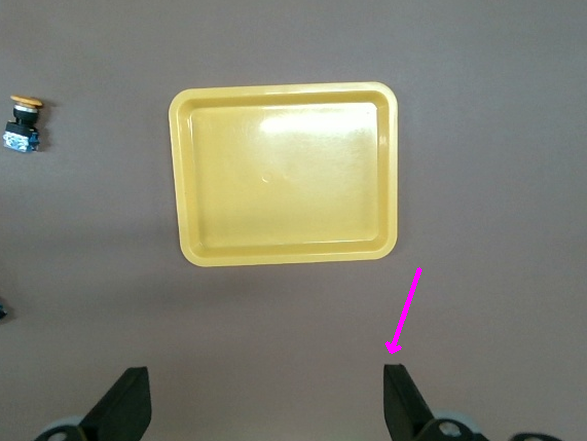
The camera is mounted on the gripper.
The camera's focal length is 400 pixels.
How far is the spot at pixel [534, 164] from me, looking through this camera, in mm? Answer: 617
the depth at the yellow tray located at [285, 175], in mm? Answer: 619
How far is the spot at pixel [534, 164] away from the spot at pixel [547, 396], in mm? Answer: 404
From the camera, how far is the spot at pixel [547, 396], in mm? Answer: 681
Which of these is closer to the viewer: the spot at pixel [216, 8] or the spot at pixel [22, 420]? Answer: spot at pixel [216, 8]
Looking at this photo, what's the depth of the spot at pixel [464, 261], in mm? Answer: 642
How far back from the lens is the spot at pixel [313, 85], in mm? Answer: 581
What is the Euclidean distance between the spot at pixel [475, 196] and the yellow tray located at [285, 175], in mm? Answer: 301
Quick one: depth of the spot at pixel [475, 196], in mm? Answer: 625
